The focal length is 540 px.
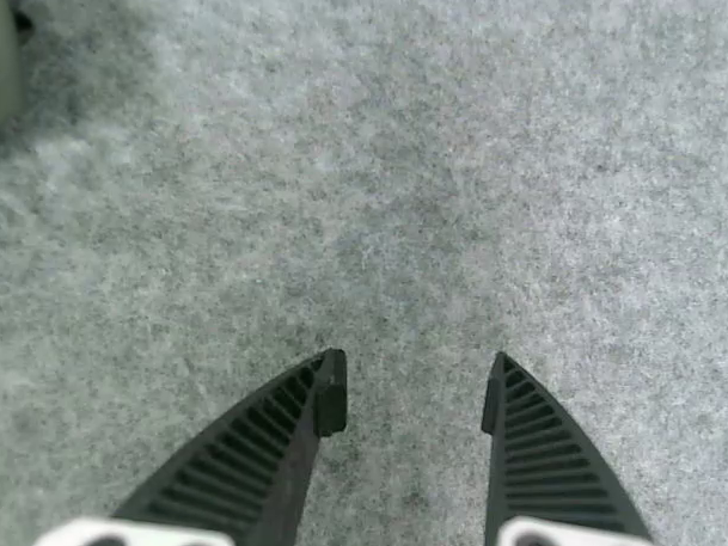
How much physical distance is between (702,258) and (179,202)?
0.175 metres

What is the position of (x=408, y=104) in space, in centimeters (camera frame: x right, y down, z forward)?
(1.3, -5.1, 16.4)

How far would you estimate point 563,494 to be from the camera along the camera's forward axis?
8.5 cm

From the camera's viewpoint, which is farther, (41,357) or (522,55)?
(522,55)

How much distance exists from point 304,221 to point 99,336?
5.8 centimetres

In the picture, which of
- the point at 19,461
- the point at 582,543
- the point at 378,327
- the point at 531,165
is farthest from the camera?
the point at 531,165

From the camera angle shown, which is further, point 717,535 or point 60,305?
point 717,535

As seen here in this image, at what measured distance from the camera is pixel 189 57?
0.148 m

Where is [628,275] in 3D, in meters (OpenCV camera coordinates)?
(0.089, 0.001, 0.179)

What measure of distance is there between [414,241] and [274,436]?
0.250ft

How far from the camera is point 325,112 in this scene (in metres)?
0.156

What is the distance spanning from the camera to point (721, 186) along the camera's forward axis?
19.7 centimetres

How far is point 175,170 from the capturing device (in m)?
0.142

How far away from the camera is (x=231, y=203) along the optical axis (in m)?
0.145

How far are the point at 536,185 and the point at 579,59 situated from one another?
51 mm

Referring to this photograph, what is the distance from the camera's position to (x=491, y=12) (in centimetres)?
17.8

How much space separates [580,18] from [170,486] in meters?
0.192

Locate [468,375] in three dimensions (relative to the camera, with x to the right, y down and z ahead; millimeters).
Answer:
(31, 30, 158)

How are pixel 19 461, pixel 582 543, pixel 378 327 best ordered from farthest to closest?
pixel 378 327 → pixel 19 461 → pixel 582 543

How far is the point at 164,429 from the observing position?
133mm

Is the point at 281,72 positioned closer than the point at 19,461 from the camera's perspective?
No

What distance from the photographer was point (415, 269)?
0.157m

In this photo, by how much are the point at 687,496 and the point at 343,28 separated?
7.29 inches
